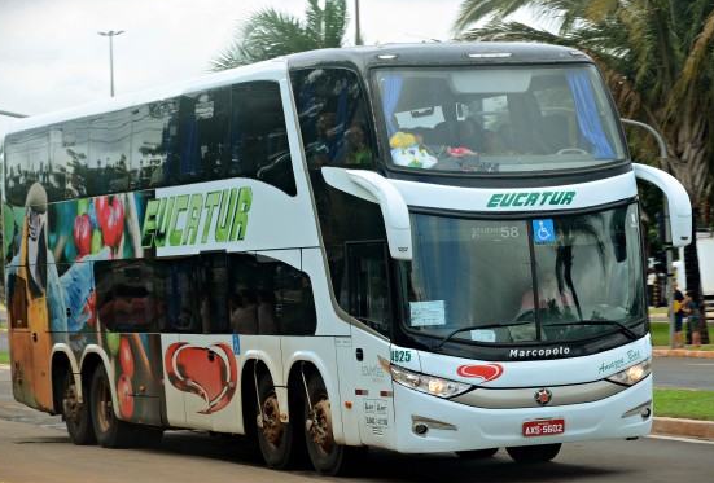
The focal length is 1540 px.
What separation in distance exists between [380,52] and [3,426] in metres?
12.6

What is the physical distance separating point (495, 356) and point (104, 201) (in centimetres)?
789

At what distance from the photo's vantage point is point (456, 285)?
13351 millimetres

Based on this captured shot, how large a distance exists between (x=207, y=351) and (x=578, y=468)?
446 cm

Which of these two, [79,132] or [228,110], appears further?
[79,132]

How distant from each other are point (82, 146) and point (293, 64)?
594 centimetres

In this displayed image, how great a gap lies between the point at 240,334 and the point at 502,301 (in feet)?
12.6

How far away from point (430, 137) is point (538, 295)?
1.69 metres

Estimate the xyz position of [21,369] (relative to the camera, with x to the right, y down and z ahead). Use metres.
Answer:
(-4.91, 1.88, 22.52)

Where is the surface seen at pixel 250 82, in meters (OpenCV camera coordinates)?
(-1.10, -1.65, 15.97)

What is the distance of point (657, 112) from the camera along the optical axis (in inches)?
1494

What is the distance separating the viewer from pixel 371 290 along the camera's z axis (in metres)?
13.7

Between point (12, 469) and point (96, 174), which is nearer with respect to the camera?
point (12, 469)

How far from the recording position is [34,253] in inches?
857

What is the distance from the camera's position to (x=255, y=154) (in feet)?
51.6

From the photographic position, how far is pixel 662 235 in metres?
30.6

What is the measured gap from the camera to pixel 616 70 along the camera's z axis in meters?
36.9

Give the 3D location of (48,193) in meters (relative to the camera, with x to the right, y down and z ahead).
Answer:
(-4.25, -0.66, 21.23)

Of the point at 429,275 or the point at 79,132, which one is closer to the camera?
the point at 429,275

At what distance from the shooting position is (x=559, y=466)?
15.0 m

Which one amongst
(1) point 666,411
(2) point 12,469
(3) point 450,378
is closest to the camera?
(3) point 450,378

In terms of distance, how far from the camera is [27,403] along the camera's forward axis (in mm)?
22162

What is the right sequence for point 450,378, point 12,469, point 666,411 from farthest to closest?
point 666,411, point 12,469, point 450,378
